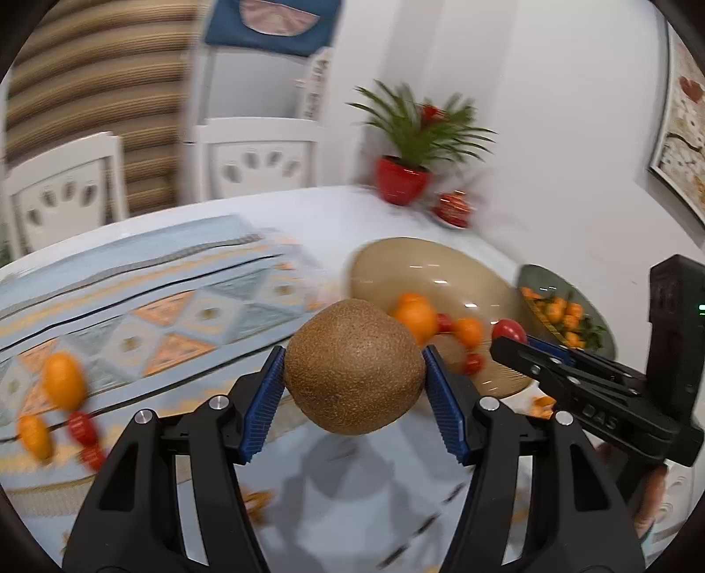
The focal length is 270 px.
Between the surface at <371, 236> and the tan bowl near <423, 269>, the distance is 16.1 cm.
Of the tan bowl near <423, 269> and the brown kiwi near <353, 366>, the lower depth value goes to the brown kiwi.
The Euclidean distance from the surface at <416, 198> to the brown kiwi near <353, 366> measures 70.0 cm.
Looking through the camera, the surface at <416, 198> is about 71.7 cm away.
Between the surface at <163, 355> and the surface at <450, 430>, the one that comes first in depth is the surface at <450, 430>.
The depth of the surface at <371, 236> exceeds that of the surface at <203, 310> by 26.0 cm.
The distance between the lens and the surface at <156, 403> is 18.0 cm.
